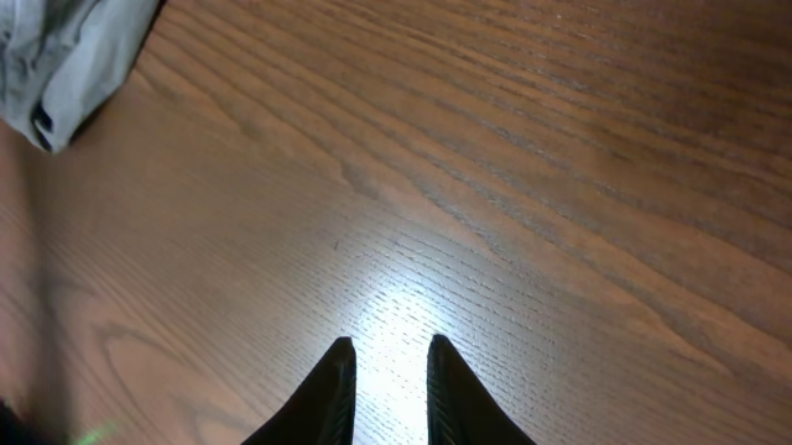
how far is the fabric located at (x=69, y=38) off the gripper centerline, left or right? Left by 230 millimeters.
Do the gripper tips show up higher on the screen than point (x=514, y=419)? Yes.
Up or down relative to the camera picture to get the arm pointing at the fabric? Up.
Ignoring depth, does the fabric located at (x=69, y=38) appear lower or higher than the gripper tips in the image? Higher.
